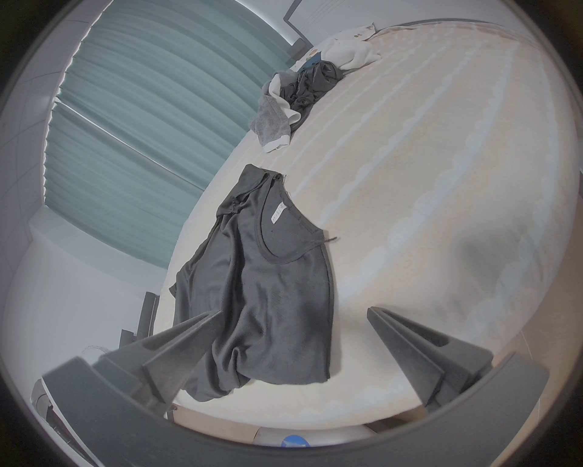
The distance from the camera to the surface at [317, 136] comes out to 25.8 centimetres.
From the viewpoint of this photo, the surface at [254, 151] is 53.0 centimetres away.
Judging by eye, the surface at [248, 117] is 127.0 centimetres from the camera.
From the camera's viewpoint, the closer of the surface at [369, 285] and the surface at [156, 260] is the surface at [369, 285].
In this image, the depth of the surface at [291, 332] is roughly 12.5 centimetres.
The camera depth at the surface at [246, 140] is 87.3 centimetres.
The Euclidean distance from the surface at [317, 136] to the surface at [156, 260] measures 287.9 centimetres.
